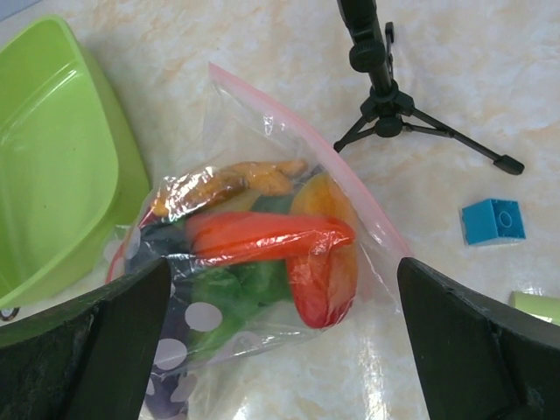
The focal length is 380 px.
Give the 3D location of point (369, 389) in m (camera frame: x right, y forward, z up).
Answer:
(0.076, 0.316, -0.153)

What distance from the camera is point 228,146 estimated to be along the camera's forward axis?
0.44 meters

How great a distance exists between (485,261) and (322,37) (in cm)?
29.3

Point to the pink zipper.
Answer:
(314, 140)

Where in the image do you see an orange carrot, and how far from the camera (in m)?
(228, 183), 0.286 m

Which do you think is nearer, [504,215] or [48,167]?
[504,215]

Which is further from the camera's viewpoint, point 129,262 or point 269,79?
point 269,79

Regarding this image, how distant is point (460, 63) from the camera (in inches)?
13.93

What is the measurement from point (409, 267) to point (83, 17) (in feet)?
2.29

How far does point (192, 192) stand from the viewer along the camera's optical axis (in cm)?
28.4

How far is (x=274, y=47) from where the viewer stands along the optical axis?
1.475 feet

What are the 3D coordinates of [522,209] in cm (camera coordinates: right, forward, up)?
(20.0, 30.2, 0.0)

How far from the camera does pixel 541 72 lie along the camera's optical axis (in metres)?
0.32

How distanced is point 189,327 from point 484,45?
14.19 inches

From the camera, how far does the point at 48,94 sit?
0.60m

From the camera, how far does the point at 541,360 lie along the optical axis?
0.06 meters

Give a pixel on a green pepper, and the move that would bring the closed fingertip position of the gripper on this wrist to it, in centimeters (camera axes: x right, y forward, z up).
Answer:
(247, 283), offset (-2.5, 12.8, -3.2)

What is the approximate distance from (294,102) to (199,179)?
0.18 metres

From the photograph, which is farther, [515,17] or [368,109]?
[515,17]

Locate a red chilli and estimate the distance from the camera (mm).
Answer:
(272, 234), 250 mm

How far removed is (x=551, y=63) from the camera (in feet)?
1.05
